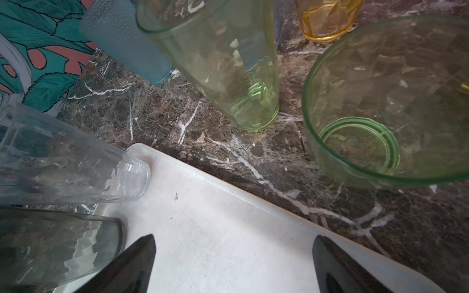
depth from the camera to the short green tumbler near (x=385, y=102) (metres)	0.129
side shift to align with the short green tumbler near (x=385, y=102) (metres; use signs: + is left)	-0.119
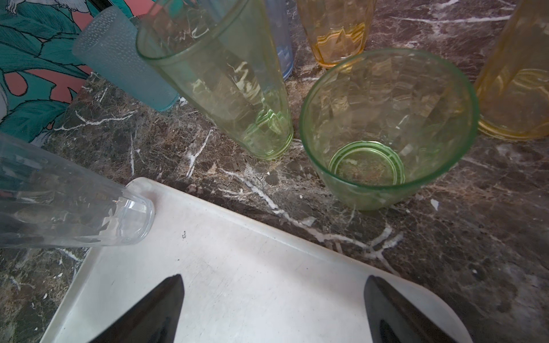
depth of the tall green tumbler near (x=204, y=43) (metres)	0.097
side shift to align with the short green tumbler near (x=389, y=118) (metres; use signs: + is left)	-0.091
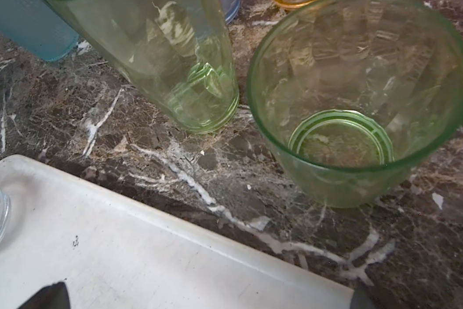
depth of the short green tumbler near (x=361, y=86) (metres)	0.178
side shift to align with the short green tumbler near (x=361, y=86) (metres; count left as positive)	-0.092
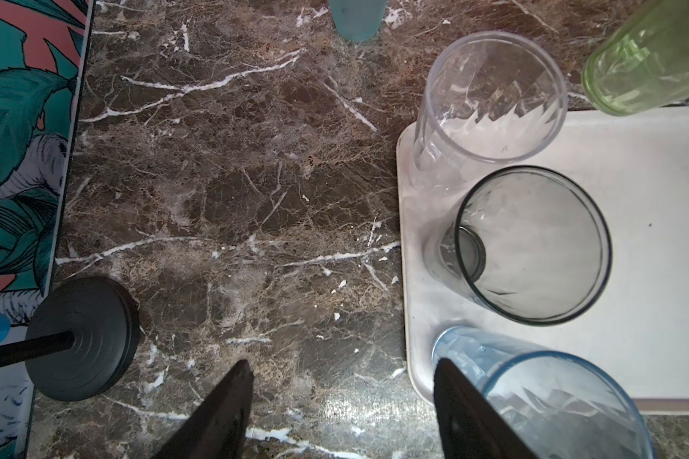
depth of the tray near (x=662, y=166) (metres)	0.294
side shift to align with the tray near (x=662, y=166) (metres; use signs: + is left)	-0.333
